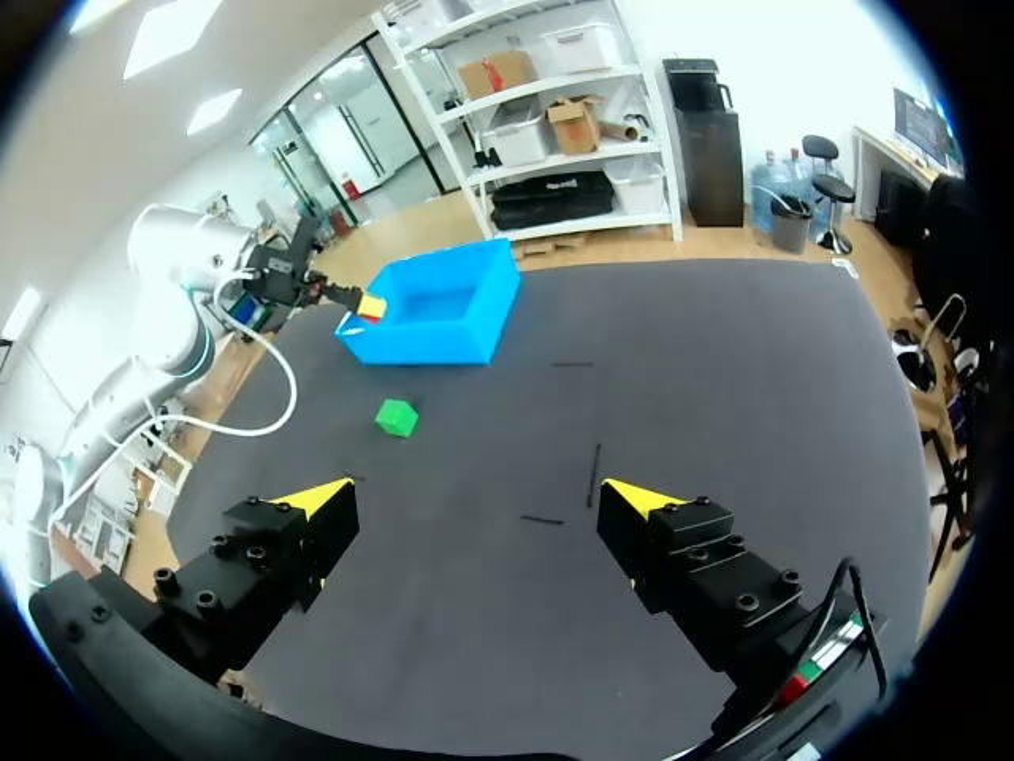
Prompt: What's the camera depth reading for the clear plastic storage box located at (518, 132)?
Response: 51.4 inches

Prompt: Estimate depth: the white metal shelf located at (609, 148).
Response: 49.6 inches

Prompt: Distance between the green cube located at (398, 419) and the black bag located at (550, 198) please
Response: 68.5 inches

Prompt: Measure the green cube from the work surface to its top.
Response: 1.1 inches

